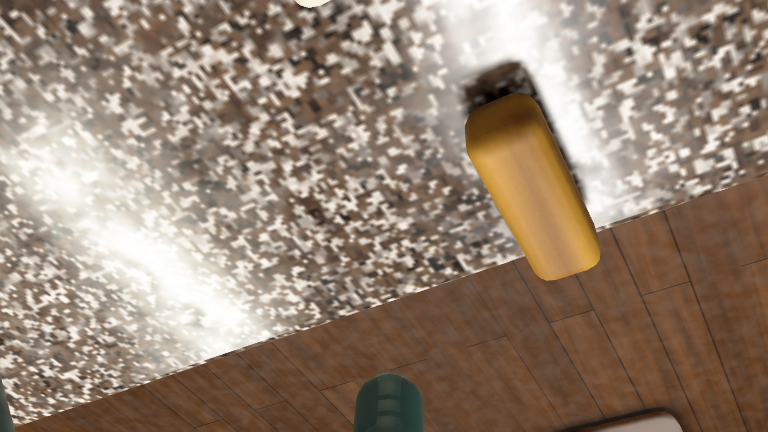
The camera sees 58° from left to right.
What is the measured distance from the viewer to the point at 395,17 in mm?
300

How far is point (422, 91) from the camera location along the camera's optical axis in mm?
323

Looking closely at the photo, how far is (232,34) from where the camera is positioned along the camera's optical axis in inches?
12.19

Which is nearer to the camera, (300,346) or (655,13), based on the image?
(655,13)

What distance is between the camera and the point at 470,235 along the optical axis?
14.97 inches

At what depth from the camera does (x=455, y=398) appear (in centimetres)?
204.6

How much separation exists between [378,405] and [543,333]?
5.689 feet

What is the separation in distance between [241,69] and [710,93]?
0.711 feet

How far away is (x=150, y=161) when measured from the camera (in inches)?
14.13

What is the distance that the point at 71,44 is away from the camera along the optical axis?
0.317 meters

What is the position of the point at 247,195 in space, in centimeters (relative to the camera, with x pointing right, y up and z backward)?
(-7.4, 1.1, -37.0)

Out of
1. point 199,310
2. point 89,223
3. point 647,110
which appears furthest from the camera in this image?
point 199,310

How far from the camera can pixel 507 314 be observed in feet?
5.887

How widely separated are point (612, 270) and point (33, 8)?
1555 mm

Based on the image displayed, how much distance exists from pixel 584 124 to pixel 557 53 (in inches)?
1.63

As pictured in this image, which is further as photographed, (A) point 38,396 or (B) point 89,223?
(A) point 38,396

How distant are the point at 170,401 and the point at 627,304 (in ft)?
4.547

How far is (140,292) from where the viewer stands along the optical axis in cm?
42.6

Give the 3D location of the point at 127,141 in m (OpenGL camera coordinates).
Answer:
(-0.131, 0.038, -0.351)

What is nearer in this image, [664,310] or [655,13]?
[655,13]

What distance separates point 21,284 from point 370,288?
217 millimetres

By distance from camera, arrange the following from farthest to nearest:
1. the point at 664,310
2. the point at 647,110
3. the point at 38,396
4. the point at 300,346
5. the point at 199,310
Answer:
1. the point at 300,346
2. the point at 664,310
3. the point at 38,396
4. the point at 199,310
5. the point at 647,110

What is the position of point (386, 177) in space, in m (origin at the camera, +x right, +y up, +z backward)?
(0.001, 0.020, -0.357)
